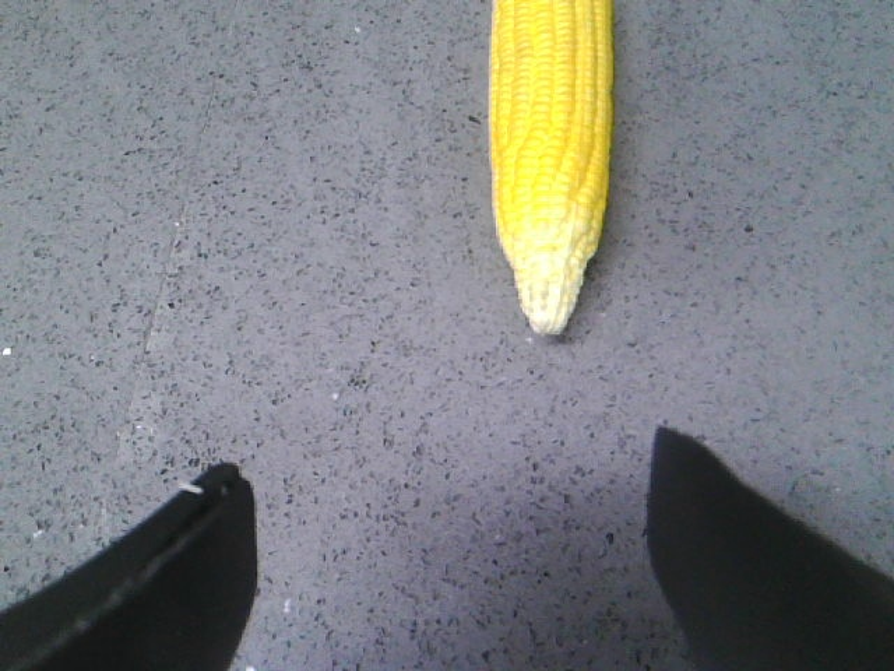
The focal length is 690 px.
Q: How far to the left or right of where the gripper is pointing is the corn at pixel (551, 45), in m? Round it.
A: Right by 0.04 m
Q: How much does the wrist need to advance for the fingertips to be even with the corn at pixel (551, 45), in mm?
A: 195 mm
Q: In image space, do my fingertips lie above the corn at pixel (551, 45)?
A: No
